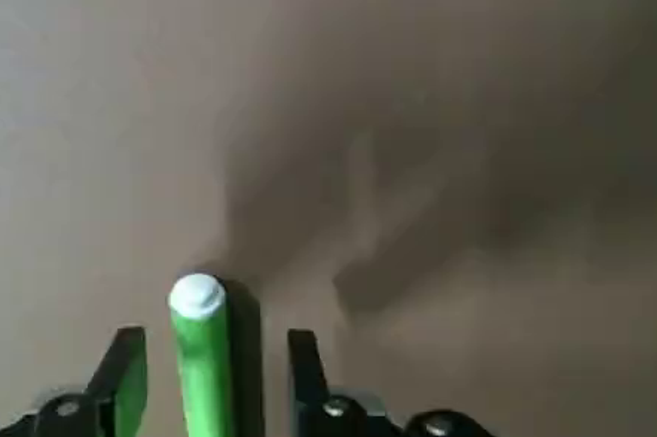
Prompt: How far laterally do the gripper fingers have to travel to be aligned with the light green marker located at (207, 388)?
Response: Something like 0.4 cm left.

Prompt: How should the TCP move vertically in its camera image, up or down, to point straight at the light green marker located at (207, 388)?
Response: Move the hand down.

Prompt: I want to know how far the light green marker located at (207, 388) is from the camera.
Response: It's about 16.7 cm away.

